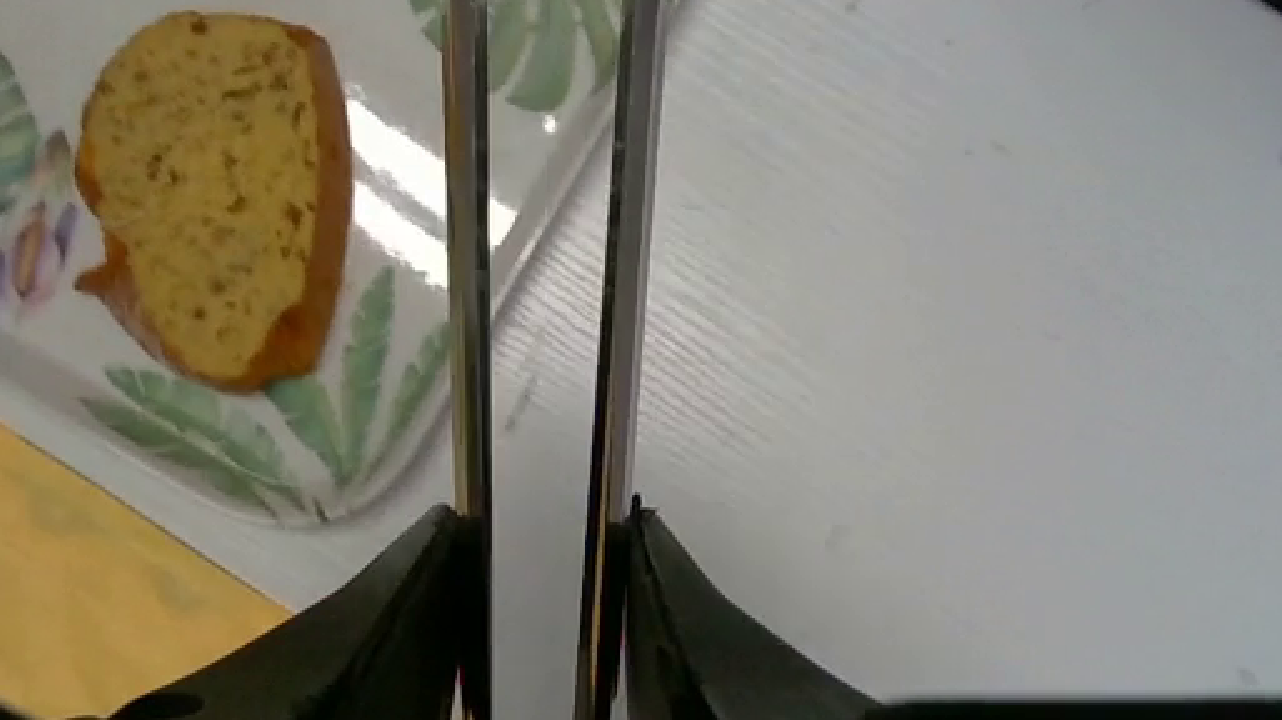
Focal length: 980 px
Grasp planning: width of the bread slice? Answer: 7.2cm.
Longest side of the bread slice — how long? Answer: 10.4cm.
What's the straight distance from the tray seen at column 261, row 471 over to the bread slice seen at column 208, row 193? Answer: 8.4cm.
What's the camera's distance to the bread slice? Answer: 27.3cm.
